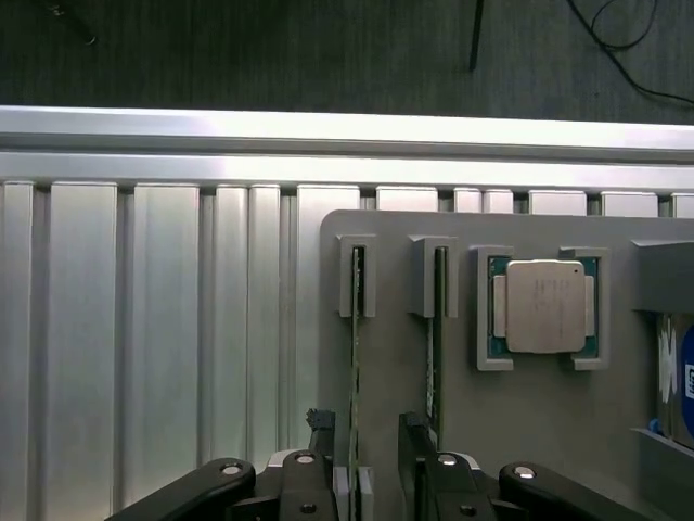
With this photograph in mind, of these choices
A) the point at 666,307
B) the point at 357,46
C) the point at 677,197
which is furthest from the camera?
the point at 357,46

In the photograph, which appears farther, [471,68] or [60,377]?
[471,68]

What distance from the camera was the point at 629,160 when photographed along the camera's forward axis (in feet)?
0.75

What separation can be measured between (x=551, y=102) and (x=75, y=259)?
1203 mm

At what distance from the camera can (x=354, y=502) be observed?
0.607 ft

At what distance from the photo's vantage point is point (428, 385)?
0.20m

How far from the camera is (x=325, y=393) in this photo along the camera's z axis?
20.6 cm

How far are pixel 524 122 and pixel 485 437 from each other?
6.39 inches

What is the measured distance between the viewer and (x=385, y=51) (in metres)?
1.08

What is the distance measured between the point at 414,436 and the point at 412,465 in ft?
0.04

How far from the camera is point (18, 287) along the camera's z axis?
0.666 ft

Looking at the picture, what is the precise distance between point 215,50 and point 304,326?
1.06 m

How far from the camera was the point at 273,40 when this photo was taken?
1.06m

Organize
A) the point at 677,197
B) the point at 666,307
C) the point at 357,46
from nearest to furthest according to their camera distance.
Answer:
the point at 666,307
the point at 677,197
the point at 357,46

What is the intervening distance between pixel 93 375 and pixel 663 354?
0.907ft

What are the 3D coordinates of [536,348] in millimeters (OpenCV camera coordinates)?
(88, 39, 197)

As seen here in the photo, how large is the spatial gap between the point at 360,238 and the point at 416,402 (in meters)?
0.09

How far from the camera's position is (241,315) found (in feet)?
0.69

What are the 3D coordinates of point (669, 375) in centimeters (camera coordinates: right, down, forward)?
(15.5, 5.2, 20.2)

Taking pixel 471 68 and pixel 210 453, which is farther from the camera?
pixel 471 68

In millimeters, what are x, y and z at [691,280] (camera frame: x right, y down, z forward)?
(151, 7, 185)

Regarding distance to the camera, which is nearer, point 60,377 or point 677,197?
point 60,377

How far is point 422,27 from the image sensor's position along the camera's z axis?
109.2 centimetres
